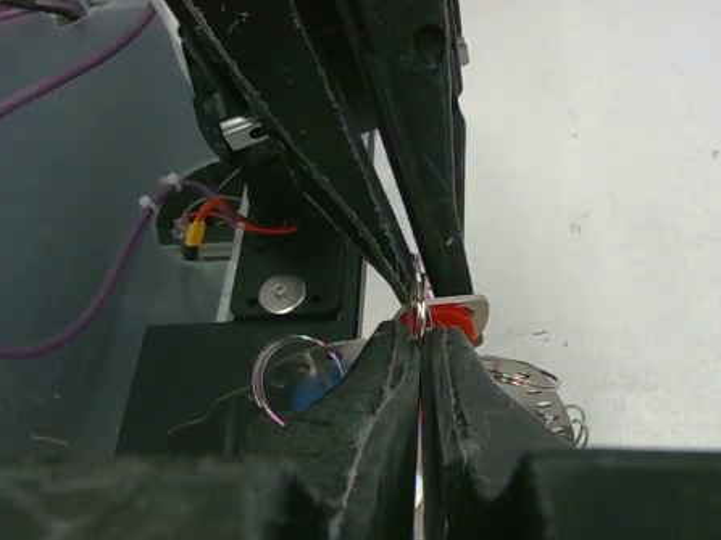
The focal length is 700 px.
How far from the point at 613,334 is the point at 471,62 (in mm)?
271

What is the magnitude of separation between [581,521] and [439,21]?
13.8 cm

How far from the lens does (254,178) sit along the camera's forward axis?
1.503 feet

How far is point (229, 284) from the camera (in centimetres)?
46.9

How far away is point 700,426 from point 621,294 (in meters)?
0.092

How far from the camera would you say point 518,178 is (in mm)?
483

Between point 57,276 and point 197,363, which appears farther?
point 57,276

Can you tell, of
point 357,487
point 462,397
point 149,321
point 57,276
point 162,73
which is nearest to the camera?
point 357,487

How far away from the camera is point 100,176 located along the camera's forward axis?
21.67 inches

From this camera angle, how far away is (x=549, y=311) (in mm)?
417

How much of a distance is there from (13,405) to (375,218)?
35.9 centimetres

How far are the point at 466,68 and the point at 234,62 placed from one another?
43.8 cm

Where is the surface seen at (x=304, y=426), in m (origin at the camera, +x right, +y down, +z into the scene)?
(-0.007, 0.020, 0.093)

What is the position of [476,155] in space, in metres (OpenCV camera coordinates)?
(0.085, -0.083, 0.502)

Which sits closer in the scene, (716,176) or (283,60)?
(283,60)

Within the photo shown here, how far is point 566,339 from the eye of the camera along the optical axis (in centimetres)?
40.5

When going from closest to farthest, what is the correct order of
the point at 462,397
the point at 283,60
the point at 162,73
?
the point at 462,397, the point at 283,60, the point at 162,73

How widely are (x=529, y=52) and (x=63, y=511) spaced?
580mm

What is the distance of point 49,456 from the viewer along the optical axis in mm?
420

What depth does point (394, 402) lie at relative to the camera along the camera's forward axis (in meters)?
0.104

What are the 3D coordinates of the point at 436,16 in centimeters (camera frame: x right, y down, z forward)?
(1.7, -5.6, 15.3)

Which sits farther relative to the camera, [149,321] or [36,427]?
[149,321]

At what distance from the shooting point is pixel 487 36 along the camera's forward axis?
1.899 feet
